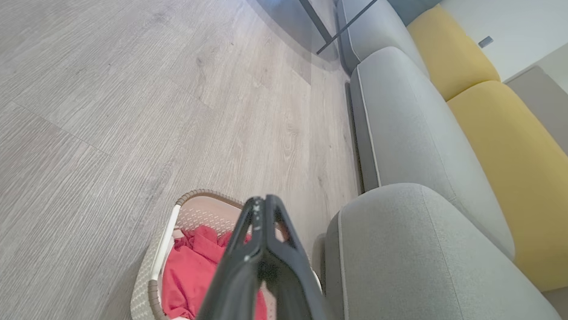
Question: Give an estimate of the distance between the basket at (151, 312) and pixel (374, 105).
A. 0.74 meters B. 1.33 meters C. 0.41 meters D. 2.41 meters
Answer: B.

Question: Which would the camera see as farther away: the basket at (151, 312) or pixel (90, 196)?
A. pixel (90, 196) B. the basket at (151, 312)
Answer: A.

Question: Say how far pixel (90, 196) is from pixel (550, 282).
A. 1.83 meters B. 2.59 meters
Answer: A.

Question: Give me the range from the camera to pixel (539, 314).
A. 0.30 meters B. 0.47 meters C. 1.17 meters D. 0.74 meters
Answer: D.

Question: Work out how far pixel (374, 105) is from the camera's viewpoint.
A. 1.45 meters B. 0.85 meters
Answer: A.

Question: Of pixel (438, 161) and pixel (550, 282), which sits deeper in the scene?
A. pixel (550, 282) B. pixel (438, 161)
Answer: A.

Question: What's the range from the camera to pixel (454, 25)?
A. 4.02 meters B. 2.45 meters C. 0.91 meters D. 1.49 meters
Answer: B.

